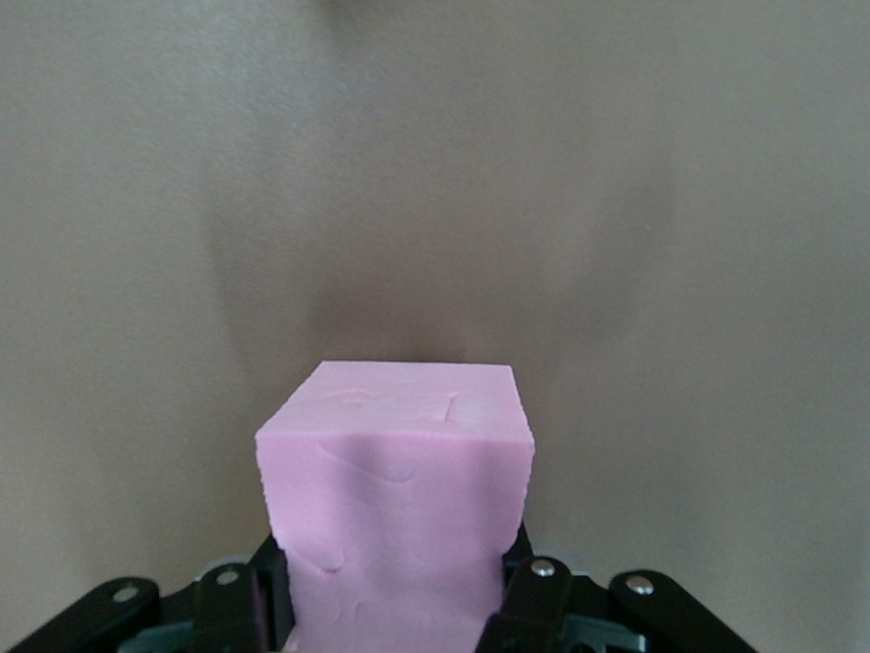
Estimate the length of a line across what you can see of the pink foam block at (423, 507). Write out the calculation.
True size ≈ 5.7 cm
Edge pixels: (267, 507), (522, 507)
Apparent size = 522 − 267 = 255 px
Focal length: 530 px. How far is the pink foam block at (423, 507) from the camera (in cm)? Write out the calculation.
Depth = focal length × true size / apparent size = 530 × 5.7 / 255 = 11.8 cm
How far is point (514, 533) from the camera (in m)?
0.13
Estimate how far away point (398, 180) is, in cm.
16.0
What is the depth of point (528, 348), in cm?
17.8
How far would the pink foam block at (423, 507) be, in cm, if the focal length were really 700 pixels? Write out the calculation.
Depth = focal length × true size / apparent size = 700 × 5.7 / 255 = 15.6 cm
